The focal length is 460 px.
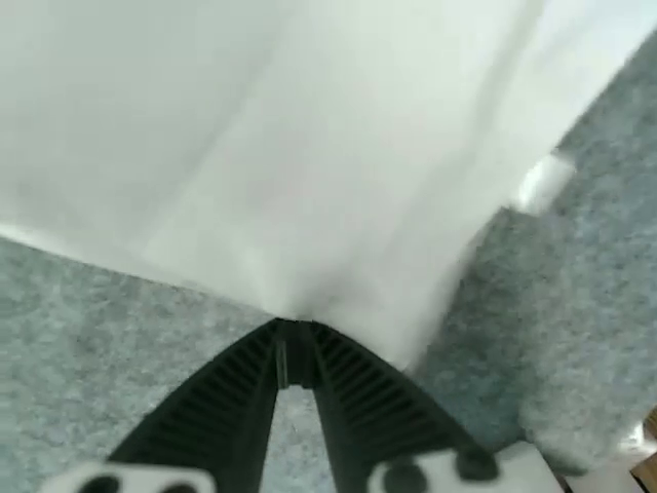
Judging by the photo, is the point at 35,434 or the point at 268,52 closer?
the point at 268,52

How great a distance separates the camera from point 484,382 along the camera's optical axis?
0.621ft

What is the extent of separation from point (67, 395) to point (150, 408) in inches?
1.13

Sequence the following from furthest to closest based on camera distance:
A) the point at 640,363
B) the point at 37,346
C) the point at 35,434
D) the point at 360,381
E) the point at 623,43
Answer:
the point at 640,363 > the point at 35,434 > the point at 37,346 > the point at 623,43 > the point at 360,381

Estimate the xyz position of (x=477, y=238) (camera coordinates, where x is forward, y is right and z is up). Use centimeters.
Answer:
(15.1, 4.9, 0.3)

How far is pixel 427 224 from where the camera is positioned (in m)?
0.144

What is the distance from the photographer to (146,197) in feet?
0.418

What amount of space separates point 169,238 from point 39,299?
4.5cm

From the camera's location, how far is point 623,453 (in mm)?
221

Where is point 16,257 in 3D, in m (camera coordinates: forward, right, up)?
(0.132, -0.088, -0.003)

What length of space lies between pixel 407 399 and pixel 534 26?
3.79 inches

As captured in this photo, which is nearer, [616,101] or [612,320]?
[616,101]

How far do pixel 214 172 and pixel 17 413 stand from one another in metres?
0.119

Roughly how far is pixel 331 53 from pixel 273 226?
5.0 centimetres

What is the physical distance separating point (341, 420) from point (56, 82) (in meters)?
0.099

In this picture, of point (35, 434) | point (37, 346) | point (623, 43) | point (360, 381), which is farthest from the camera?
point (35, 434)

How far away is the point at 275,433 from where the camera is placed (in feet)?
0.628

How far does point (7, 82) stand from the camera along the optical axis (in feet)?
0.349

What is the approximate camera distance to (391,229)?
142 millimetres

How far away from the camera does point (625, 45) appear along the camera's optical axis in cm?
12.3

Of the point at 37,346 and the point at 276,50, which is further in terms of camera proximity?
the point at 37,346

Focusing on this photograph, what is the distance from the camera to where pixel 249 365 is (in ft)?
0.356

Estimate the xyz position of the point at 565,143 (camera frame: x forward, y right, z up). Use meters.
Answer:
(0.137, 0.070, 0.031)
